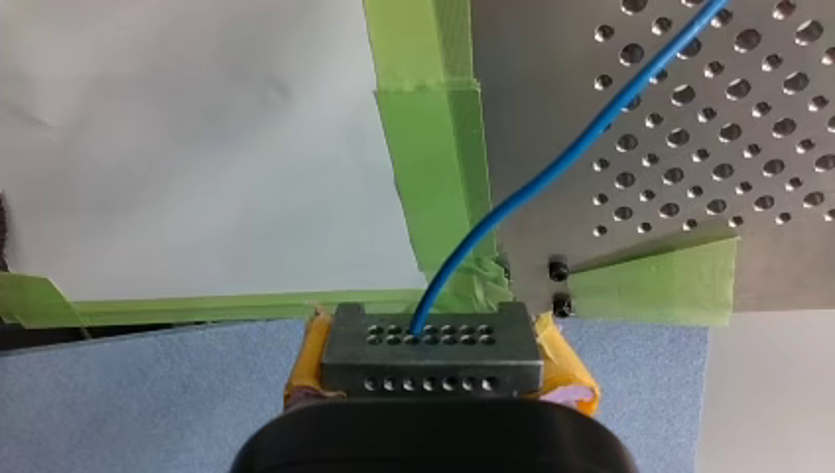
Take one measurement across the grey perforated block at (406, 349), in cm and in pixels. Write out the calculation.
True size ≈ 4.2 cm
Endpoints: (323, 349), (538, 349)
Apparent size = 538 - 323 = 215 px
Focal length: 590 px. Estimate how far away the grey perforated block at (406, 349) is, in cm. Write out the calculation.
Distance from the camera = focal length × true size / apparent size = 590 × 4.2 / 215 = 11.5 cm
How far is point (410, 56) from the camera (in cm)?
23.5
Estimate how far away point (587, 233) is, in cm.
29.3
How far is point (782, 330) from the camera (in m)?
0.376
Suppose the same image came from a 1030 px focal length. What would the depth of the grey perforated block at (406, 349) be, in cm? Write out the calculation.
Distance from the camera = focal length × true size / apparent size = 1030 × 4.2 / 215 = 20.1 cm
